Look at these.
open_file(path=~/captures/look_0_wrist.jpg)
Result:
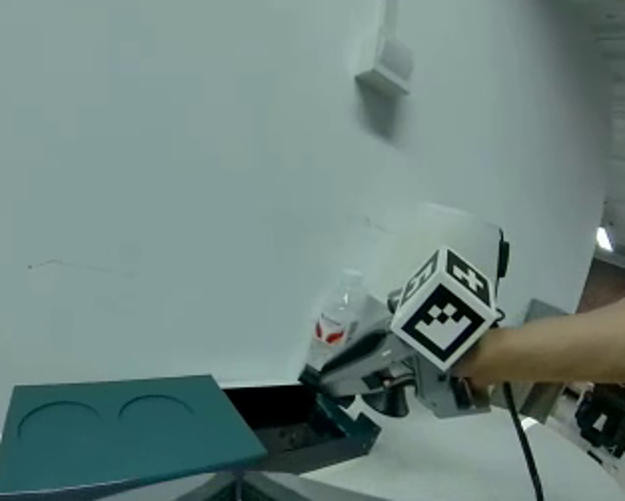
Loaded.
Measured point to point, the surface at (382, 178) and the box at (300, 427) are 18 inches apart.
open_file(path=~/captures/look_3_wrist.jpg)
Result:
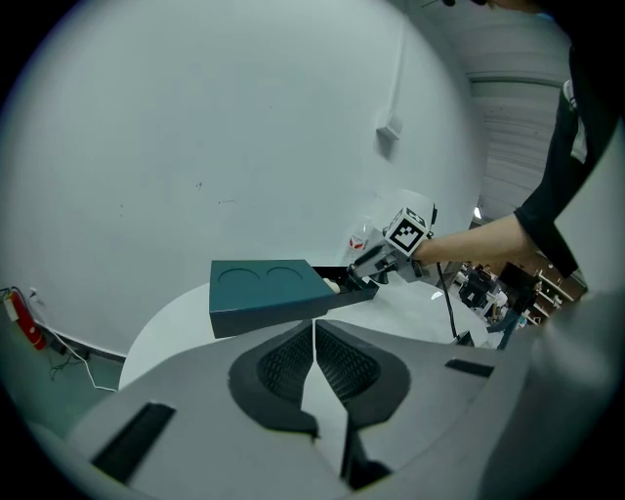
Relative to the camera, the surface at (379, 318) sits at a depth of 14 inches.
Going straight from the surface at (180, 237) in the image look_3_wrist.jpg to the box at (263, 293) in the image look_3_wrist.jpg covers 12 inches.
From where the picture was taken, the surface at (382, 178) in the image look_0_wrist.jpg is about 22 inches away.
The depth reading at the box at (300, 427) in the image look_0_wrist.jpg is 16 inches.
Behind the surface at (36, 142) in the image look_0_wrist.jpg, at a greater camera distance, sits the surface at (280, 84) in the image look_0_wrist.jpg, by 6 inches.
